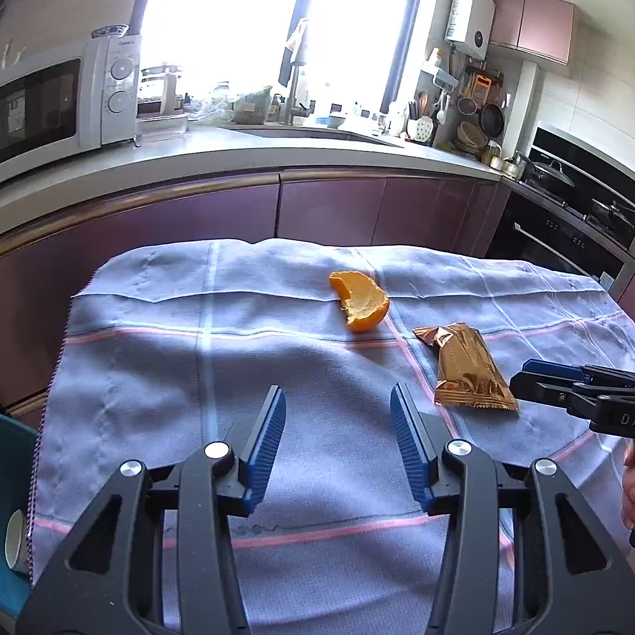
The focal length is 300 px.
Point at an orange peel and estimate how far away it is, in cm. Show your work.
Position in the image: (360, 306)
Edges: (340, 305), (382, 289)
Apparent size = √((382 − 340)² + (305 − 289)²) = 45 px
Real size ≈ 4.0 cm
Depth = focal length × real size ÷ apparent size = 300 × 4.0 ÷ 45 = 26.7 cm
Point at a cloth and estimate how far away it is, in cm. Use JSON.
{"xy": [149, 371], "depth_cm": 17.2}
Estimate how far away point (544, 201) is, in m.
1.226
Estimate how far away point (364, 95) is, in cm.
130.4
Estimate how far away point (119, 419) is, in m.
0.143
